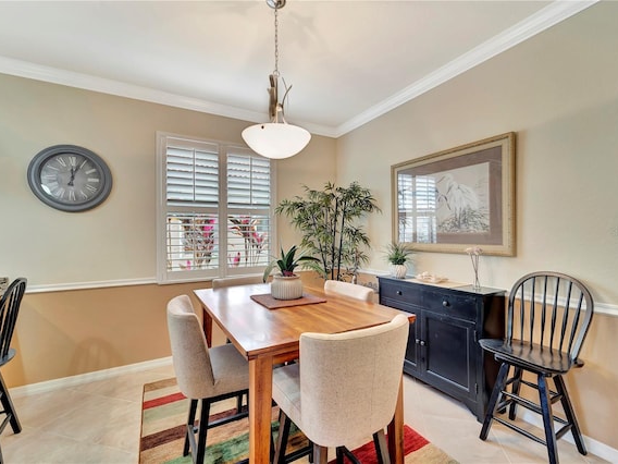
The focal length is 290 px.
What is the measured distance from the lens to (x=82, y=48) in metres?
2.22

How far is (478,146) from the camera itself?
2.37 metres

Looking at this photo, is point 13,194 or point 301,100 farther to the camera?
point 301,100

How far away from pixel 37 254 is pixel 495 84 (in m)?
3.99

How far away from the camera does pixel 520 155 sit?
2150 mm

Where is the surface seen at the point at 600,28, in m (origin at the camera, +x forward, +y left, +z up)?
(1.78, -1.72, 1.20)

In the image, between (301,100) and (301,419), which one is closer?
(301,419)

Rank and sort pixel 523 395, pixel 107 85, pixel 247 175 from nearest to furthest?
pixel 523 395 → pixel 107 85 → pixel 247 175

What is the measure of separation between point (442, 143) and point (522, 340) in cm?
169

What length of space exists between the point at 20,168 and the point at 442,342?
12.3 feet

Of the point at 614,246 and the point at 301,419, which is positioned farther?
the point at 614,246

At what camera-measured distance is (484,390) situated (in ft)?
6.69

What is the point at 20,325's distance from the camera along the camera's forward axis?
7.85ft

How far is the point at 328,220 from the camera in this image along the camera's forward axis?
369 cm

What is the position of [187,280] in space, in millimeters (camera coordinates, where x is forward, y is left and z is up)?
(3062, 1288, -512)

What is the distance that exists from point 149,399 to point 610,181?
3496 mm

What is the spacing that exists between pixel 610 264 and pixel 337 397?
1.81 m

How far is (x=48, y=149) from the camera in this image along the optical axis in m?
2.46

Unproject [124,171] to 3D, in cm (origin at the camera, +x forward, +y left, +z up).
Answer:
(279, 179, 59)

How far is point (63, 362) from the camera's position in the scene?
2.51 m

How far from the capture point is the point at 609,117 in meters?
1.75

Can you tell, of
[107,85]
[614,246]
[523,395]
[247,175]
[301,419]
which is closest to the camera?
[301,419]

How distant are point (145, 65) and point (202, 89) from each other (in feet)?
1.81
